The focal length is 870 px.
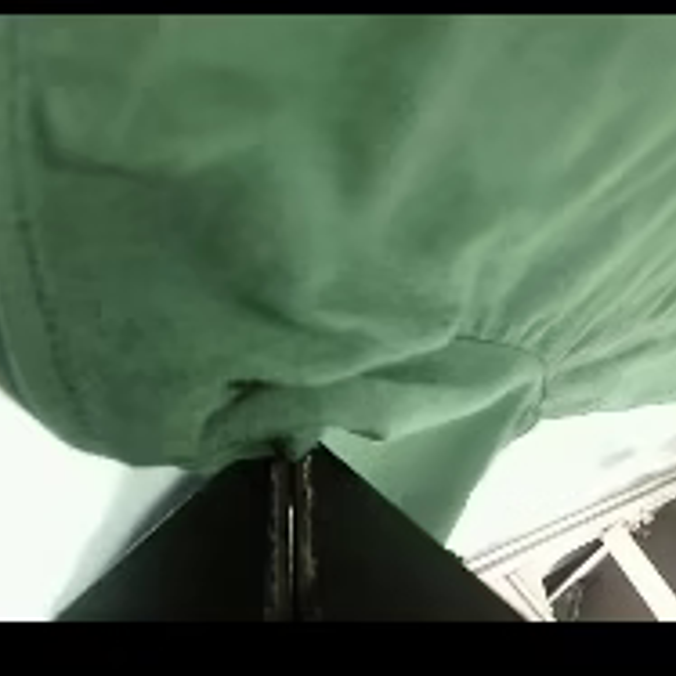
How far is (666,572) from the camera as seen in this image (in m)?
0.653

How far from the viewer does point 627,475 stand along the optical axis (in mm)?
583

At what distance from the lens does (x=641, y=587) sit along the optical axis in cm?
59.6

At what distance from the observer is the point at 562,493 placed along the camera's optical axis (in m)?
0.497

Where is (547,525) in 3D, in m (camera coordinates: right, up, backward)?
(0.126, -0.114, -0.530)

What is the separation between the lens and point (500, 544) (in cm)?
48.8

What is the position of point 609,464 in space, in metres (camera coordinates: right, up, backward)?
(0.160, -0.075, -0.519)

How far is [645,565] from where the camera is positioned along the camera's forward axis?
60.1 centimetres

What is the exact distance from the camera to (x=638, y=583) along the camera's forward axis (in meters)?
0.599

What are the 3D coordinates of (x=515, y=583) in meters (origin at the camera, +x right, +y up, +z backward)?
(0.102, -0.142, -0.505)

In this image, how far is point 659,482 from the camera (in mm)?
670

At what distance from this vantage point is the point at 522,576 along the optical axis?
51.7 cm
